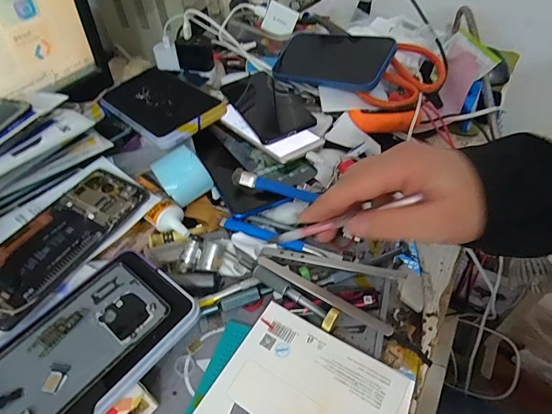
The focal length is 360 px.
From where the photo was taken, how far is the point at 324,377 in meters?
0.268

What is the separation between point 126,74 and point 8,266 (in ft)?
1.220

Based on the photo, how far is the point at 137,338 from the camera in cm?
27.3

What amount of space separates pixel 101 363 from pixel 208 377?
78 mm

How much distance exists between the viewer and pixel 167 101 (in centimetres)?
49.0

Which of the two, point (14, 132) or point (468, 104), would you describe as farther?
point (468, 104)

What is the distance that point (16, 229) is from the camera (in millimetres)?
339

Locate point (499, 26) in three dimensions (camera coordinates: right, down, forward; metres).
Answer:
(0.546, -0.442, 0.892)

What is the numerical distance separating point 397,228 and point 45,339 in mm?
269

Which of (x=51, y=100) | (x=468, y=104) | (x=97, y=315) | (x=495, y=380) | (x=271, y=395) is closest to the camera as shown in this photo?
(x=271, y=395)

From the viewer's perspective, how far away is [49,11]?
429 mm

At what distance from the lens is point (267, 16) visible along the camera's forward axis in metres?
0.615

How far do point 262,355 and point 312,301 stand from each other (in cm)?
6.0

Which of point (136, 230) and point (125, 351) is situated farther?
point (136, 230)

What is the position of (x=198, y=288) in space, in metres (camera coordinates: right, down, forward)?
(-0.070, 0.074, 0.330)

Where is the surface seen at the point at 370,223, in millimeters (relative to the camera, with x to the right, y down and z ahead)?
(66, 12, 256)

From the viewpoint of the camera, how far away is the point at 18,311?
284mm

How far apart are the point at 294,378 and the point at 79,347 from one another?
6.32 inches

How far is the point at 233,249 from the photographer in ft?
1.133

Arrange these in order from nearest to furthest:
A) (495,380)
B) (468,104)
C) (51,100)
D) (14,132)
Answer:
(14,132) → (51,100) → (468,104) → (495,380)

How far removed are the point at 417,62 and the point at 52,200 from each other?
1.558ft

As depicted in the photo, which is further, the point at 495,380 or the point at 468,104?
the point at 495,380

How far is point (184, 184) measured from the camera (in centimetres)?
37.3
